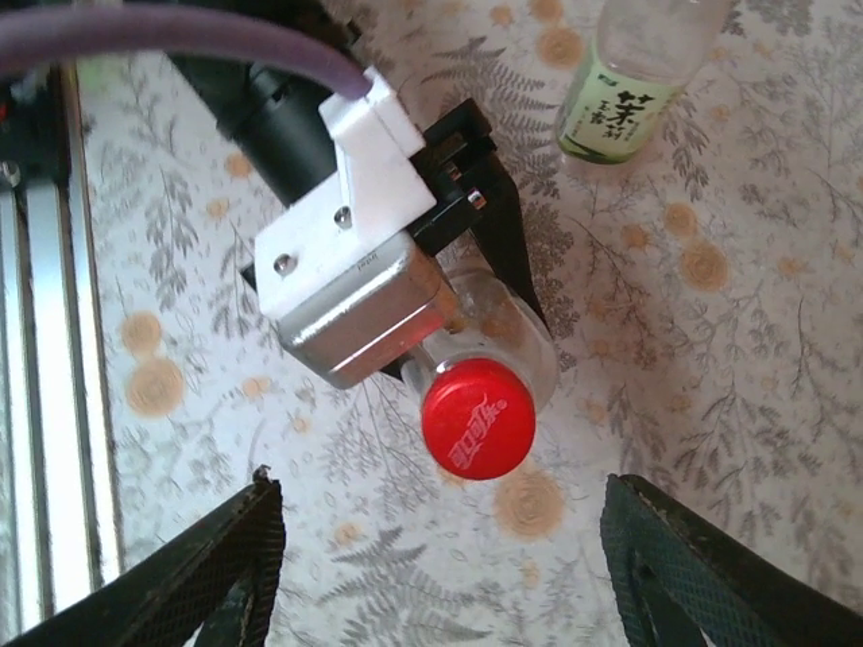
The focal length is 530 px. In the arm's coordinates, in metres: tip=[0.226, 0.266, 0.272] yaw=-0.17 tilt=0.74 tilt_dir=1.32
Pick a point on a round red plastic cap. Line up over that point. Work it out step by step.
Round red plastic cap: at (479, 419)
Spot straight below the gripper: (414, 482)
Gap right in the image ~ 0.011 m
Gap up in the image ~ 0.018 m
Image right, in the arm's axes = (cos(yaw), sin(yaw)) = (cos(-0.17), sin(-0.17)) = (0.986, -0.169)
Image up, in the arm's axes = (-sin(yaw), cos(yaw)) = (0.169, 0.986)
Move = gap right * image right + gap up * image up = 0.011 * (0.986, -0.169) + 0.018 * (0.169, 0.986) = (0.014, 0.016) m
Goal = tip + move = (0.226, 0.266) + (0.014, 0.016) = (0.240, 0.282) m
Length of the move = sqrt(0.014**2 + 0.016**2) = 0.021 m
Lined up before moving (within 0.02 m)? 0.021 >= 0.02, so no
